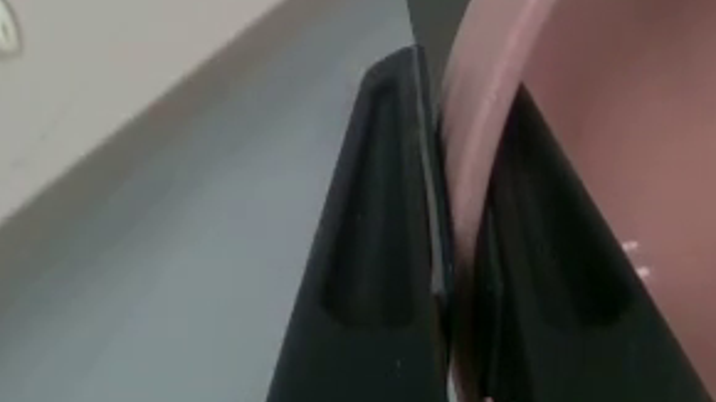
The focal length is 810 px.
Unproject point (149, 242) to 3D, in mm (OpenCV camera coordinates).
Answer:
(-85, 16, 329)

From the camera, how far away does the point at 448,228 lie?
0.088 metres

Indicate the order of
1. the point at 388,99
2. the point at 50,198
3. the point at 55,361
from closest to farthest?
1. the point at 388,99
2. the point at 50,198
3. the point at 55,361

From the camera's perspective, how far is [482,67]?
89 mm

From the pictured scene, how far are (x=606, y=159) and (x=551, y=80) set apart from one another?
24 mm

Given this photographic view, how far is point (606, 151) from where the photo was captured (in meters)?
0.149

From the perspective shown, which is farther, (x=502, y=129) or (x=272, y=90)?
(x=272, y=90)

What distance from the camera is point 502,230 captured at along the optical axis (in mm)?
85

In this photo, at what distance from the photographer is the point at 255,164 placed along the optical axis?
1.153 ft

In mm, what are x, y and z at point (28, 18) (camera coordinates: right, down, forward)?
(-125, -69, 300)

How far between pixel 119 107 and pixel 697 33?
0.609 ft

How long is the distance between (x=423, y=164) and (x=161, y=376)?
32.9cm

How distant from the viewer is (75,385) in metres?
0.348

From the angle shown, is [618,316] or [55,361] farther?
[55,361]

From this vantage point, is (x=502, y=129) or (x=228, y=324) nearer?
(x=502, y=129)

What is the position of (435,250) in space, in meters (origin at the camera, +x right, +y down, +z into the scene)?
(0.008, 0.005, 0.085)

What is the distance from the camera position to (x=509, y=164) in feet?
0.302

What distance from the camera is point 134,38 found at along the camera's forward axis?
284mm

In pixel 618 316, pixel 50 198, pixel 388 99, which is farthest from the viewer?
pixel 50 198

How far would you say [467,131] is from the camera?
0.088 metres

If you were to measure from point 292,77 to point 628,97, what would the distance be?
8.19 inches

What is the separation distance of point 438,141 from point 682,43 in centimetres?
7.1

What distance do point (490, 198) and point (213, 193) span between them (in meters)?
0.263
